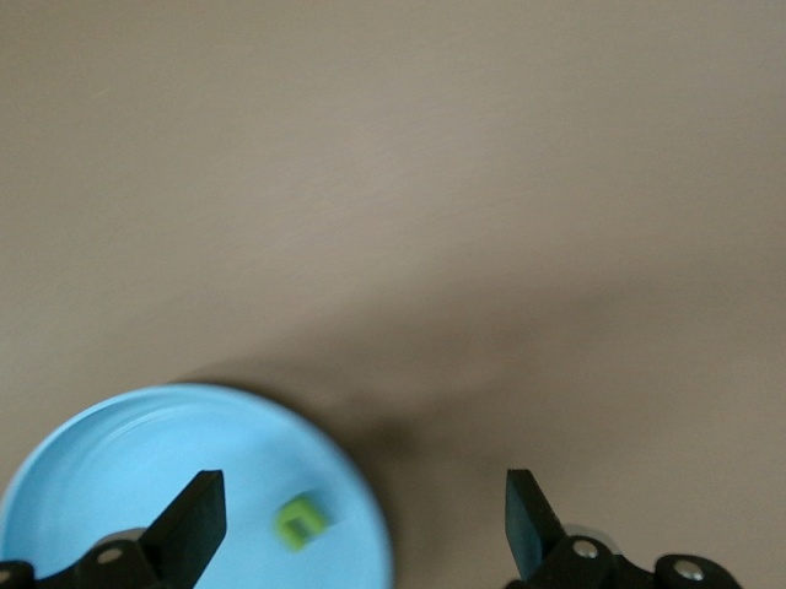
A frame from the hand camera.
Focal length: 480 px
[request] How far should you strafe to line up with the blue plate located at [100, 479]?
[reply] left: 15.1cm
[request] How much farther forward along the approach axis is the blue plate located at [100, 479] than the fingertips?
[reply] approximately 8.8cm
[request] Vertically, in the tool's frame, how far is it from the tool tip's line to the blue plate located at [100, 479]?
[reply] down: 4.3cm
